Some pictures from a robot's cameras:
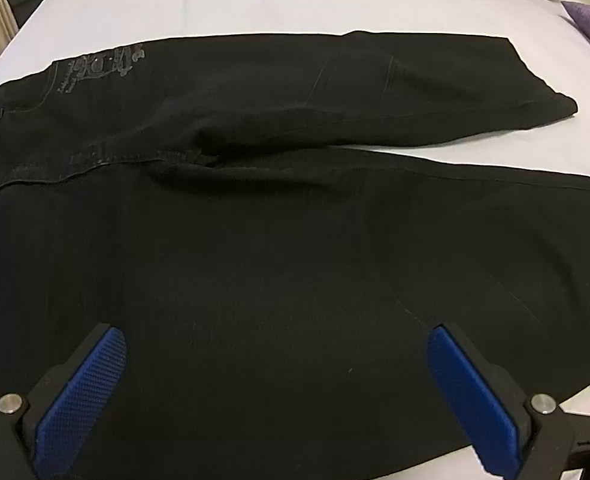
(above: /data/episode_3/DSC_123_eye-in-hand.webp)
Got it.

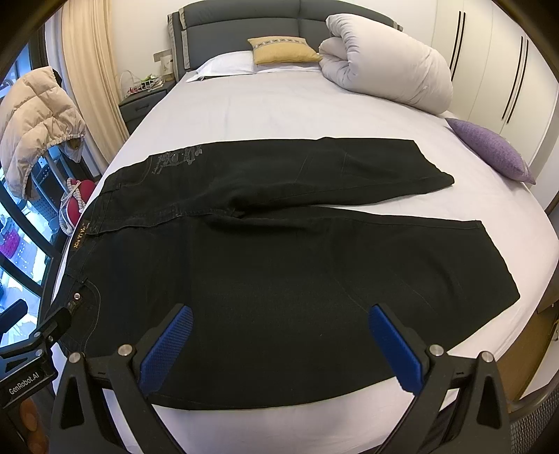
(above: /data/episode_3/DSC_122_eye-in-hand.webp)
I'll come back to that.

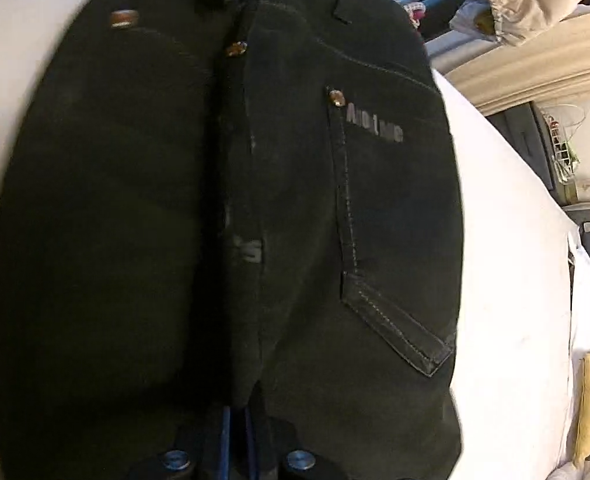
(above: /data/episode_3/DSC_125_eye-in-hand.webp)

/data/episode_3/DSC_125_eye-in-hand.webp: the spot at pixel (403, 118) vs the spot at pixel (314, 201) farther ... the spot at pixel (403, 118)
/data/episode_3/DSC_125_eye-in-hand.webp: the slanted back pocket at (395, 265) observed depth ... 20.2 centimeters
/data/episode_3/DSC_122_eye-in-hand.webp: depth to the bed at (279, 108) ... 53.9 centimeters
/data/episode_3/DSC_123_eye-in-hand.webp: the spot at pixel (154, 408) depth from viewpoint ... 16.1 centimeters
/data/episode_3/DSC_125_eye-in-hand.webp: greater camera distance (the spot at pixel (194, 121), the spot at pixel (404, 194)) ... the spot at pixel (404, 194)
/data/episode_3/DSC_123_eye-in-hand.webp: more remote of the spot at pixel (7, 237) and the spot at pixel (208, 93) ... the spot at pixel (208, 93)
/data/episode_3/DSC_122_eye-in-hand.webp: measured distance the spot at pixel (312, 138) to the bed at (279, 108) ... 22.2 centimeters
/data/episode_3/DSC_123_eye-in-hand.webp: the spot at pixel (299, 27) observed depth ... 40.1 centimeters
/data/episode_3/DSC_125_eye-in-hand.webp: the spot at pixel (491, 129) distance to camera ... 51.9 centimeters
